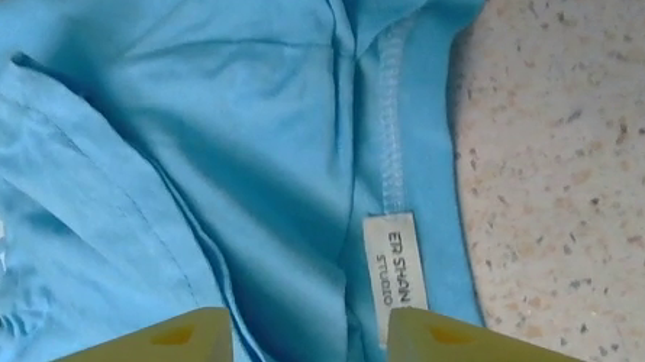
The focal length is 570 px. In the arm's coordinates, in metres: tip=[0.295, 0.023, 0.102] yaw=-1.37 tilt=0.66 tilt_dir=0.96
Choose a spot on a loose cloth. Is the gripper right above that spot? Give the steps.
Loose cloth: at (213, 91)
Spot straight below the gripper: (449, 238)
Gap right in the image ≈ -0.078 m
Gap up in the image ≈ 0.047 m
Image right, in the arm's axes = (cos(yaw), sin(yaw)) = (cos(-1.37), sin(-1.37)) = (0.199, -0.980)
Image up, in the arm's axes = (-sin(yaw), cos(yaw)) = (0.980, 0.199)
Move = gap right × image right + gap up × image up = -0.078 × (0.199, -0.980) + 0.047 × (0.980, 0.199) = (0.031, 0.086) m
Goal = tip + move = (0.295, 0.023) + (0.031, 0.086) = (0.326, 0.109) m
Length of the move = √(0.031² + 0.086²) = 0.091 m
Lined up (within 0.02 m)? 0.091 ≥ 0.02, so no
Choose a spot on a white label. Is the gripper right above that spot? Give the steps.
White label: at (389, 257)
Spot straight below the gripper: (449, 238)
Gap right in the image ≈ -0.019 m
Gap up in the image ≈ -0.008 m
Image right, in the arm's axes = (cos(yaw), sin(yaw)) = (cos(-1.37), sin(-1.37)) = (0.199, -0.980)
Image up, in the arm's axes = (-sin(yaw), cos(yaw)) = (0.980, 0.199)
Move = gap right × image right + gap up × image up = -0.019 × (0.199, -0.980) + (-0.008) × (0.980, 0.199) = (-0.012, 0.017) m
Goal = tip + move = (0.295, 0.023) + (-0.012, 0.017) = (0.283, 0.040) m
Length of the move = √((-0.012)² + 0.017²) = 0.021 m
Lined up (within 0.02 m)? 0.021 ≥ 0.02, so no
